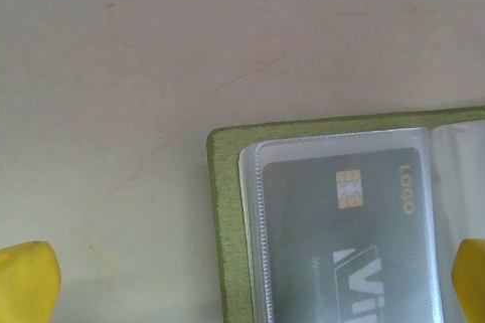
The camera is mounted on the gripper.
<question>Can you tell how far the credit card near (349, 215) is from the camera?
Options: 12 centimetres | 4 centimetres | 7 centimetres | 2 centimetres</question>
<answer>12 centimetres</answer>
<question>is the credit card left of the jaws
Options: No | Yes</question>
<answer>No</answer>
